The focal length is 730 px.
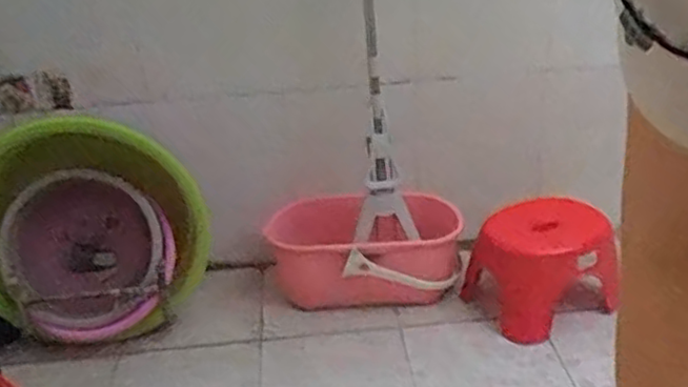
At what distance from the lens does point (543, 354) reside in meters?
1.44

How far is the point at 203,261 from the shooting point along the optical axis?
5.605 feet

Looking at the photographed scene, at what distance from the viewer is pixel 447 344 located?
150.1 cm

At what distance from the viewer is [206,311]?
174.6cm

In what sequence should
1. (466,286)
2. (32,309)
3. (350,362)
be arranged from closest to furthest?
1. (32,309)
2. (350,362)
3. (466,286)

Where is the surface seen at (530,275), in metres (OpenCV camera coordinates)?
(0.400, 0.175, 1.575)

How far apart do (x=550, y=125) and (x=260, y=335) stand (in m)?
0.91

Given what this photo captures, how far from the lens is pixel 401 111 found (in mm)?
1666

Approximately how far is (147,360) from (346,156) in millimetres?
660

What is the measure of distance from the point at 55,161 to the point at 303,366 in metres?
0.62

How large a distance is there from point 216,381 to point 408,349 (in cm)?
39.2

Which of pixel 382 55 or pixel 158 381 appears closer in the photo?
pixel 158 381

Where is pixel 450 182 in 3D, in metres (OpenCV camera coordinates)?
(0.251, -0.026, 1.728)

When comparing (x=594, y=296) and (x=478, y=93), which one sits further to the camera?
(x=478, y=93)

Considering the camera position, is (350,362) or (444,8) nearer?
(350,362)

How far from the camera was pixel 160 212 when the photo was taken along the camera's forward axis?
5.212ft

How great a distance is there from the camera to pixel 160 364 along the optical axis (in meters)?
1.48

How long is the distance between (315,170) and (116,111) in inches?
19.16

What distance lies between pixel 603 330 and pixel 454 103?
0.62m

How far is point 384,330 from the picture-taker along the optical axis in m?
1.57

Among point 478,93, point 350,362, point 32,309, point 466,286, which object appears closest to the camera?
point 32,309

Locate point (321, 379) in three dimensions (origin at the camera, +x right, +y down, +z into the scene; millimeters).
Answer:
(-44, 361, 1427)

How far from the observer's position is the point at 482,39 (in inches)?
71.53
